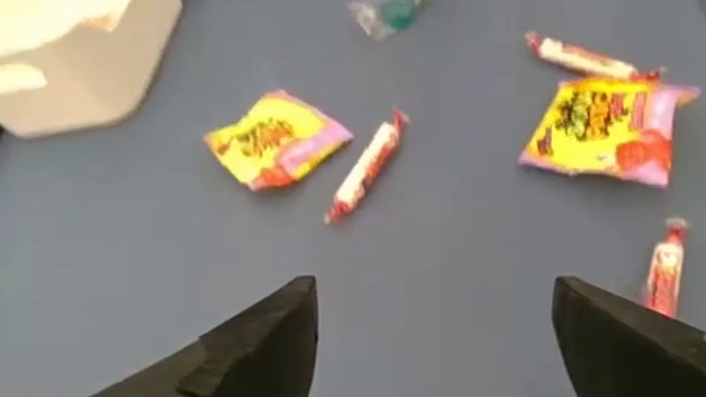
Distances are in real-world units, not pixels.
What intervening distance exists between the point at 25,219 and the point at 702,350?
425 millimetres

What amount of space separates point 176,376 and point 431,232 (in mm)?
215

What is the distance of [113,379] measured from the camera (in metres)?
0.272

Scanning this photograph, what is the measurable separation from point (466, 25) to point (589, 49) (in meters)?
0.092

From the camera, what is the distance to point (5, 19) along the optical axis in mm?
457

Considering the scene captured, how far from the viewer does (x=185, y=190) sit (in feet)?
1.141

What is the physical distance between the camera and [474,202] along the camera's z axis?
273 millimetres

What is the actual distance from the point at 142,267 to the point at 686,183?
0.315 metres

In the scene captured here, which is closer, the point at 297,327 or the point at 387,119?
the point at 297,327

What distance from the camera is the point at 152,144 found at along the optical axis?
39.0 cm

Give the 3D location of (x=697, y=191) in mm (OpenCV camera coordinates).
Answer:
(176, -4, 237)

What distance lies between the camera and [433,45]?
0.367 metres

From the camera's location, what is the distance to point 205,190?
13.46 inches

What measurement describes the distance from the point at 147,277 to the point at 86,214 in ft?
0.289

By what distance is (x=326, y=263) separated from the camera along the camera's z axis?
0.278m

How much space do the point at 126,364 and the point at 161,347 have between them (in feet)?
0.069

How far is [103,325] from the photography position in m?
0.297

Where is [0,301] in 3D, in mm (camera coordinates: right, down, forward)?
(-226, 67, 334)

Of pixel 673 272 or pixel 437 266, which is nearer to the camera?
pixel 673 272

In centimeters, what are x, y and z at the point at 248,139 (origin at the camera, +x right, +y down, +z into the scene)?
(-7.0, -4.0, 34.6)

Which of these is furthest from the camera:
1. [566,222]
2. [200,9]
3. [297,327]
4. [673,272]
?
[200,9]

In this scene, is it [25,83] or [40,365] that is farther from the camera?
[25,83]

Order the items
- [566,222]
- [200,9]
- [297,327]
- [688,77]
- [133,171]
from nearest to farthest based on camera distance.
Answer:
[297,327] → [566,222] → [688,77] → [133,171] → [200,9]
